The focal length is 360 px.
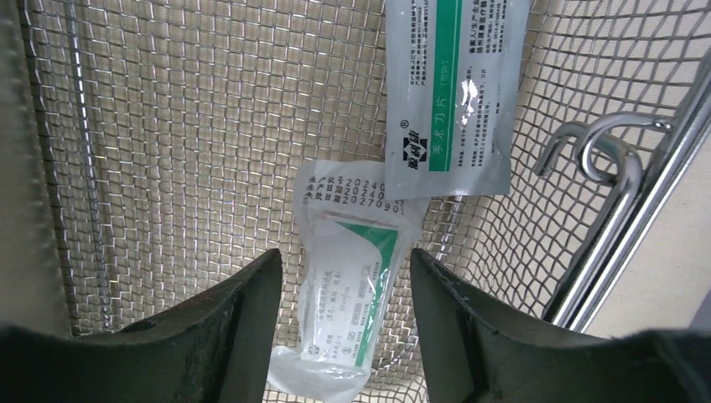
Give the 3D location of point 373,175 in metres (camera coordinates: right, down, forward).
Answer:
(0.007, -0.011, 0.146)

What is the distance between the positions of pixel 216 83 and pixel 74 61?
0.051 metres

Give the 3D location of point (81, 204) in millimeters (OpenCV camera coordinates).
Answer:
(-118, 0, 154)

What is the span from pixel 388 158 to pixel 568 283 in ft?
0.238

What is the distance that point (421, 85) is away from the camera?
12.5 cm

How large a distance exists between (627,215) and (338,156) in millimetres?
97

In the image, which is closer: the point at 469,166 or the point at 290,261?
the point at 469,166

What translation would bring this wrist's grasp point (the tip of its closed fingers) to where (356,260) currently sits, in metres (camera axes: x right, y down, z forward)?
(0.004, 0.004, 0.009)

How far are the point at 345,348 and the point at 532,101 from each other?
0.454 feet

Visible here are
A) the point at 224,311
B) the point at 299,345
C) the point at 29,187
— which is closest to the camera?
the point at 224,311

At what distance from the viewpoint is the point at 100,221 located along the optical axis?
0.517ft

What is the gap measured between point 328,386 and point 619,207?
152 mm

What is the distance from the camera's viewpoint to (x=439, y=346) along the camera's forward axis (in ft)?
0.320

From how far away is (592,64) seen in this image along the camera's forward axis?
0.443ft

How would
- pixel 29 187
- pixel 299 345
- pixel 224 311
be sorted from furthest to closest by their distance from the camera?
pixel 299 345
pixel 29 187
pixel 224 311

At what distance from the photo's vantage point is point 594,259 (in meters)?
0.095

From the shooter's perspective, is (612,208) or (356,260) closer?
(612,208)

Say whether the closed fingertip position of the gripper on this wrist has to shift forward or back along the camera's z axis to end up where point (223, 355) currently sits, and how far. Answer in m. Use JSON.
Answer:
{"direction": "back", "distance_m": 0.071}

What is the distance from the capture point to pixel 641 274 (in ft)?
0.585

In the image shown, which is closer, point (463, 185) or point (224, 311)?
point (224, 311)

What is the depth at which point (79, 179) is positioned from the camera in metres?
0.149

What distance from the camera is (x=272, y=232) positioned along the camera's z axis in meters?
0.161

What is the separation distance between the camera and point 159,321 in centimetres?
7.5

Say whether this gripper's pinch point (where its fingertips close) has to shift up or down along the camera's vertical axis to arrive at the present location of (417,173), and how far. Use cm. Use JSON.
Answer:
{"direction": "up", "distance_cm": 3.2}

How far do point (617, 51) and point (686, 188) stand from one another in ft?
0.247

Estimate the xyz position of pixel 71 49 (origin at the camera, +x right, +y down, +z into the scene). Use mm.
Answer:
(-102, -55, 128)

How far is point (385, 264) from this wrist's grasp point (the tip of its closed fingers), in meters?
0.020
